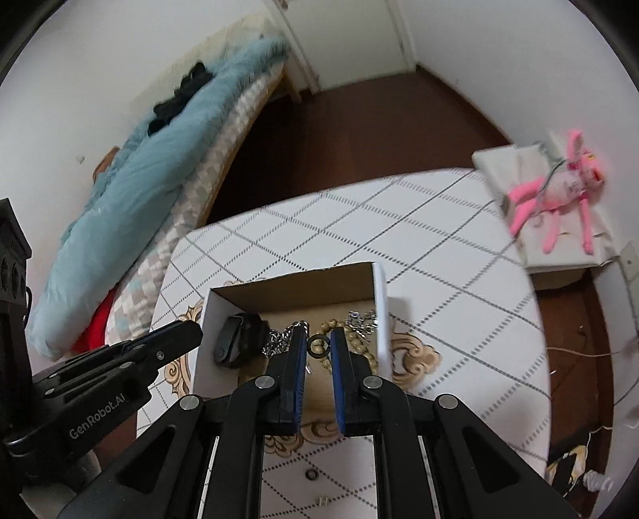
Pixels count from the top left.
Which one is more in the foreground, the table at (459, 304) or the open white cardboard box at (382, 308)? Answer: The open white cardboard box sits closer.
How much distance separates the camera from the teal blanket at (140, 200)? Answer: 41.4 centimeters, roughly.
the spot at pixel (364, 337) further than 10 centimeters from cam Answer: Yep.
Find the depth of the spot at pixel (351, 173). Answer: Maybe 101.3 centimeters.
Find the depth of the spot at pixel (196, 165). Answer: Around 57.8 centimeters.
